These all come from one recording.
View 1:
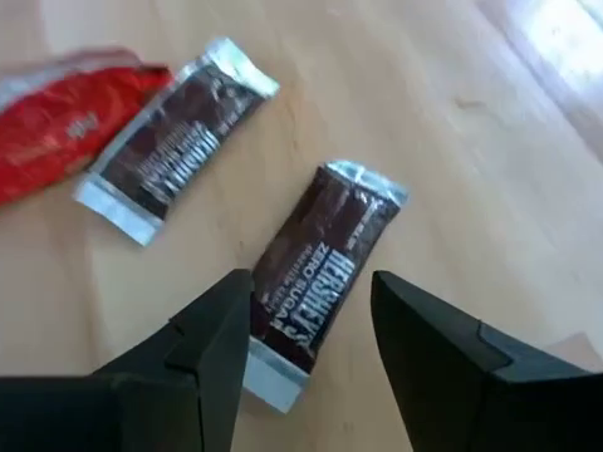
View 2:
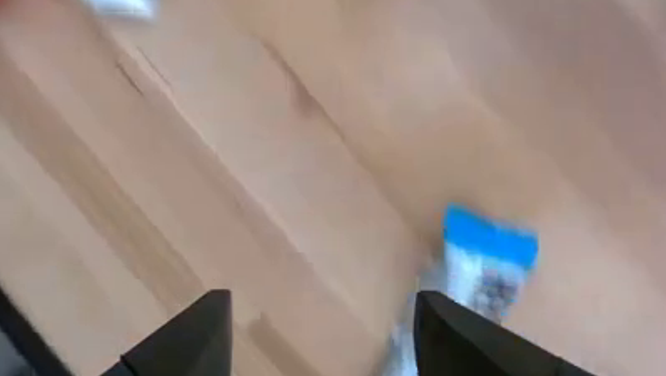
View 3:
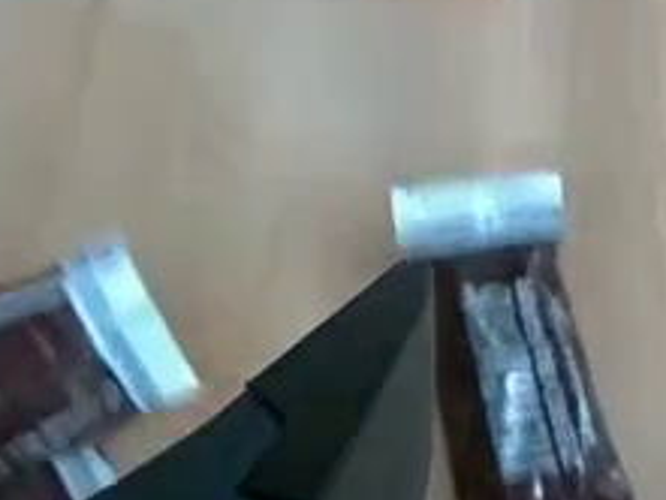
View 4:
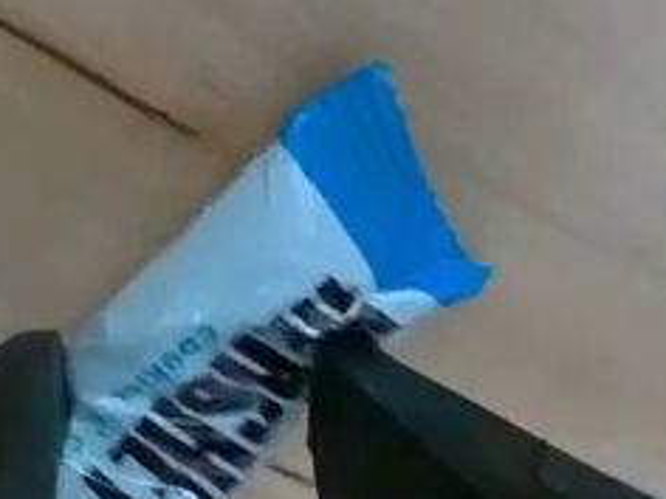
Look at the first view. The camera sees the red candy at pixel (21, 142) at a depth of 13 cm.
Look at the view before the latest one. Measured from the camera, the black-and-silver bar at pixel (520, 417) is 16 cm away.
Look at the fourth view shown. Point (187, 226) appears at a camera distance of 10 cm.
